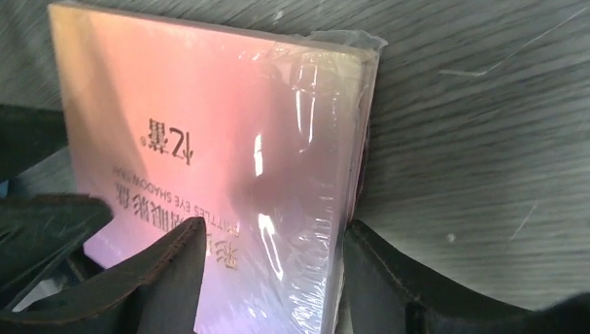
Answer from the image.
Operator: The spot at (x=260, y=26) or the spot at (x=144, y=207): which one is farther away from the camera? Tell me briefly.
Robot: The spot at (x=144, y=207) sits farther back.
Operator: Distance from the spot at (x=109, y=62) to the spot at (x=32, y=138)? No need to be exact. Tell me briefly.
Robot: Approximately 8 centimetres.
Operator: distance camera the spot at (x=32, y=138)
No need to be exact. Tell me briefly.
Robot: Its depth is about 22 centimetres.
